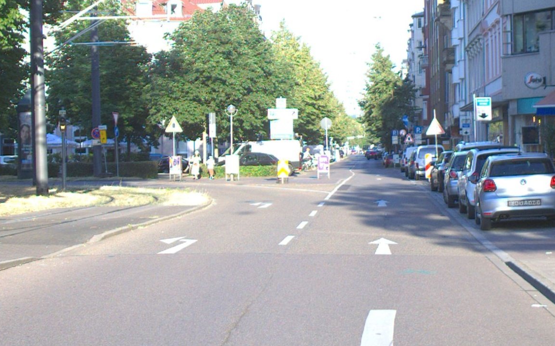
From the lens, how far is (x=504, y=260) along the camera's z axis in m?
23.4

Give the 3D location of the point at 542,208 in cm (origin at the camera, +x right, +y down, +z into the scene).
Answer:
(499, 67, 3097)

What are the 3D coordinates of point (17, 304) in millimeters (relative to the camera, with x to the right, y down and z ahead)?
(-2644, 1330, 16653)

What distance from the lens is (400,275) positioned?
2045 cm

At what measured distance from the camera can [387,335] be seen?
13733 mm

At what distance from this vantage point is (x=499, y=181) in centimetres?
3135

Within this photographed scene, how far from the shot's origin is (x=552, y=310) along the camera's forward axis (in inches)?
628

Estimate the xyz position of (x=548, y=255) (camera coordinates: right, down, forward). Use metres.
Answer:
(3.94, 1.20, 23.96)

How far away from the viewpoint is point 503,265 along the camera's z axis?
22.4 metres

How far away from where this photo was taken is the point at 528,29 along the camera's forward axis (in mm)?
76236

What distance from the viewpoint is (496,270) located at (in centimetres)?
2130

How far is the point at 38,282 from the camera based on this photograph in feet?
63.8
